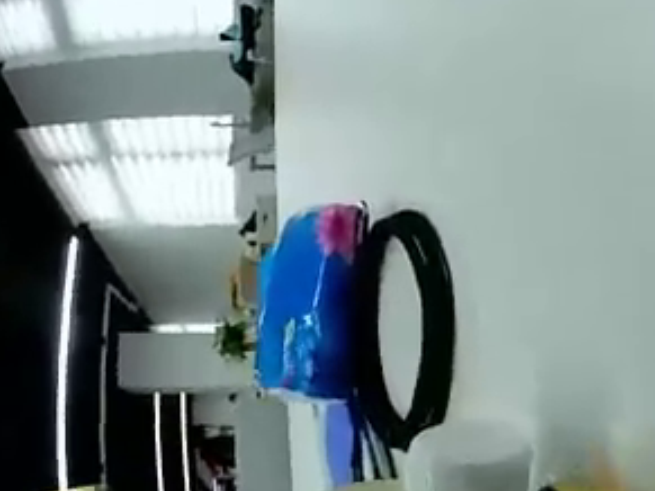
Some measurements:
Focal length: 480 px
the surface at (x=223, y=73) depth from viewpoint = 290.0 centimeters
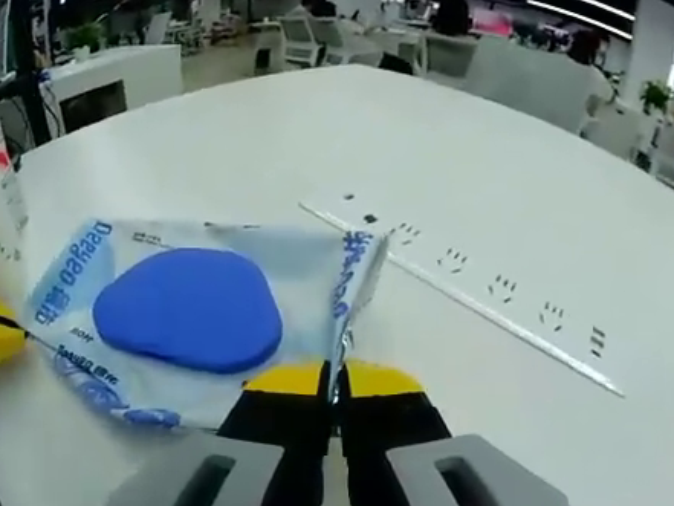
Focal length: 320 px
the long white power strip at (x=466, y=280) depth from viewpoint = 21.1 centimeters
